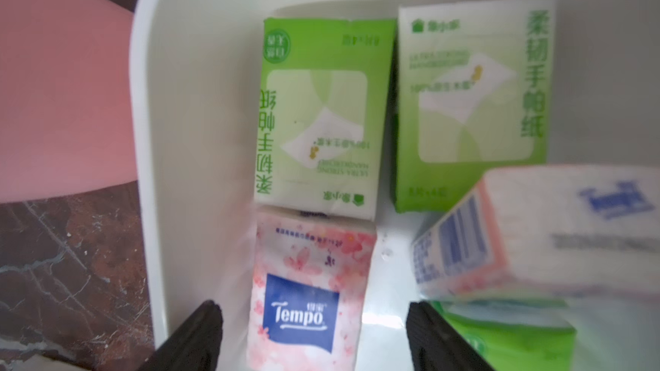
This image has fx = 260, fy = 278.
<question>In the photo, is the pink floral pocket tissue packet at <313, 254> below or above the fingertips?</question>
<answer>In the photo, the pink floral pocket tissue packet at <313, 254> is above the fingertips.</answer>
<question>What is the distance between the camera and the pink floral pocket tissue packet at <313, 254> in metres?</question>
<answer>The pink floral pocket tissue packet at <313, 254> sits 0.108 m from the camera.</answer>
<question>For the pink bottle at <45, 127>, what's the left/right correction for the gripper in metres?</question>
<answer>The TCP must translate sideways to align with the pink bottle at <45, 127>, by 0.080 m to the left.</answer>
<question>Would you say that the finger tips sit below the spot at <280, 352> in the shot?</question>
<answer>No.</answer>
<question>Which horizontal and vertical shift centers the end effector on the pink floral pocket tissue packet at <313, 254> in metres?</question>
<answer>For a straight-on approach to the pink floral pocket tissue packet at <313, 254>, shift the end effector 0.001 m to the left and 0.008 m up.</answer>
